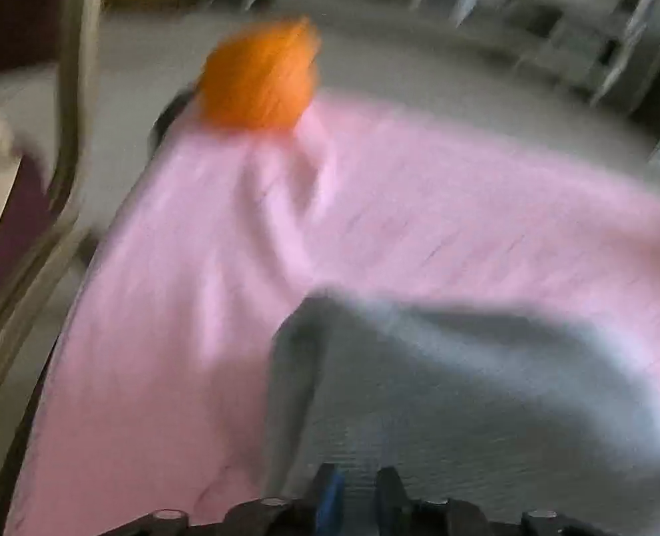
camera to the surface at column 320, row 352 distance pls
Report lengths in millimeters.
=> About 180 mm
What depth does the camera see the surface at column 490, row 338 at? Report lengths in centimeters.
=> About 18.4 cm
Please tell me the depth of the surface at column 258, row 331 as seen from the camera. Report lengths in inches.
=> About 10.4 in
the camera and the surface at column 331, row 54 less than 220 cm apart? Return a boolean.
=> True
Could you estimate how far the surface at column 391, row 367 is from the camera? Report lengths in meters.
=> About 0.166 m
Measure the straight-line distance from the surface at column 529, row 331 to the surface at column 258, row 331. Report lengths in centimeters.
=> About 14.1 cm
